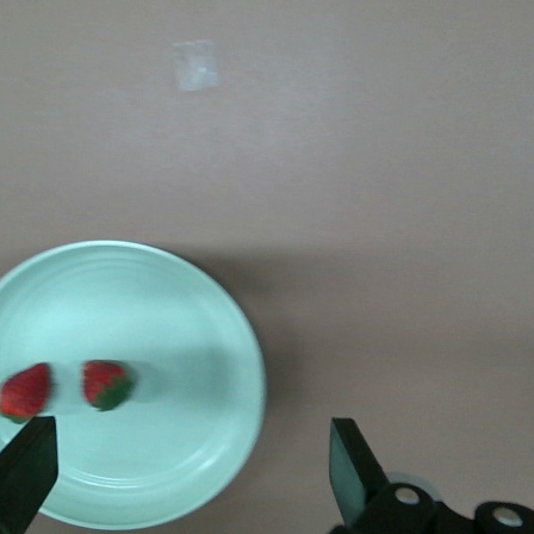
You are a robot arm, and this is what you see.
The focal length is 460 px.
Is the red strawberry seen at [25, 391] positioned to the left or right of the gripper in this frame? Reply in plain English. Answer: With respect to the fingers, the red strawberry seen at [25, 391] is located on the left.
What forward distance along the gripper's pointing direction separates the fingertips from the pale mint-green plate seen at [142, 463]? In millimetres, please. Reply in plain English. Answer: The fingertips would draw even with the pale mint-green plate seen at [142, 463] after a forward move of 153 millimetres.
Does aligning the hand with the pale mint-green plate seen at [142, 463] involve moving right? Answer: no
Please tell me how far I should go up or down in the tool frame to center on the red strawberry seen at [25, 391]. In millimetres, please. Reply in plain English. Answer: The gripper's vertical error to the red strawberry seen at [25, 391], expressed in its own frame, is 37 millimetres down.
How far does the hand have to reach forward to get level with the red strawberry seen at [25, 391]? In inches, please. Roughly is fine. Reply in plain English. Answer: In the gripper's forward direction, the gap from the tips to the red strawberry seen at [25, 391] measures 5 inches.
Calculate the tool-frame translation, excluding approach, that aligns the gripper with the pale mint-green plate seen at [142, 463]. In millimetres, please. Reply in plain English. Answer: The in-plane displacement from the gripper axis to the pale mint-green plate seen at [142, 463] amounts to 48 millimetres left and 100 millimetres down.
